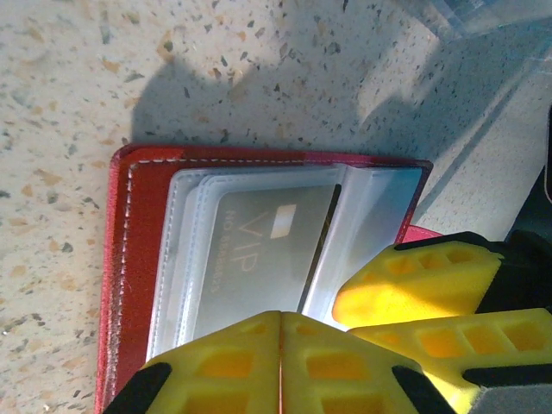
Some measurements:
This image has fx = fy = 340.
Query: which way from the jaws is the card holder @ (139,259) in the image, right or left?
Result: left
Query: Is the sleeve @ (259,246) located within 3cm of the gripper's pointing line? (yes/no)
Result: Yes.
Query: In which vertical direction, as seen in the image, should the gripper move to get farther from the card holder @ (139,259)?
Result: down
